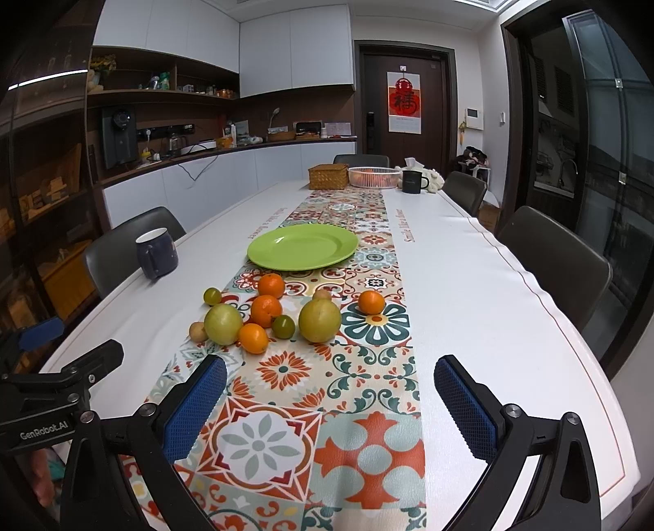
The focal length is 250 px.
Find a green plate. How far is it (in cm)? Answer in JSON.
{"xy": [310, 246], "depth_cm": 50.8}
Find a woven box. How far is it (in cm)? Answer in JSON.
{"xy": [325, 176], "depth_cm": 101.9}
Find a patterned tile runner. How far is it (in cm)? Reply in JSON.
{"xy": [312, 439], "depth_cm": 18.3}
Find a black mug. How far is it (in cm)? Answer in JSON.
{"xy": [155, 246], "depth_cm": 40.6}
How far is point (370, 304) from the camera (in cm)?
31.4
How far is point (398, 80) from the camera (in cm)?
181.1
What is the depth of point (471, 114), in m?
1.709
